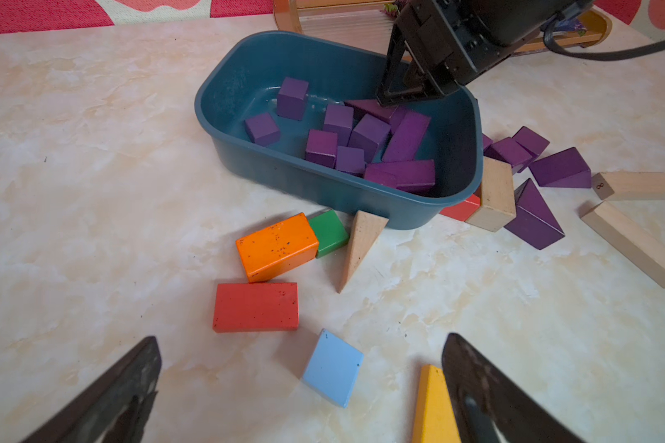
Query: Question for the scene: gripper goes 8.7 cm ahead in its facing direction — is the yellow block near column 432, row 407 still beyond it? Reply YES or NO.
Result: NO
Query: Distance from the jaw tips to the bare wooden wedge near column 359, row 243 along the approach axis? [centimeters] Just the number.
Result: 11.2
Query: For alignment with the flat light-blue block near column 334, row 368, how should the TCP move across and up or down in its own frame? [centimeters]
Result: right by 2.2 and down by 8.0
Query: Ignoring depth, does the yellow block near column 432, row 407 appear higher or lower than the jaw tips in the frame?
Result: lower
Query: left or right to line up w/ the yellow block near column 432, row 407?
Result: right
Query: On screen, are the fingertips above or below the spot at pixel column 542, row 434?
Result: above
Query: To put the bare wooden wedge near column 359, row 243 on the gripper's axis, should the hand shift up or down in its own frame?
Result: down
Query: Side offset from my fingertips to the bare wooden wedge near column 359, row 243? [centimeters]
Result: right by 4.8
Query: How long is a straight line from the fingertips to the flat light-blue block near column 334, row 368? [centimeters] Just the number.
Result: 9.4
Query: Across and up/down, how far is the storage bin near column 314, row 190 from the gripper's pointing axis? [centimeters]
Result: right by 1.4 and down by 2.0
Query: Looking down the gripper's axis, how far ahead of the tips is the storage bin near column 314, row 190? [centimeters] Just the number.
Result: 15.0
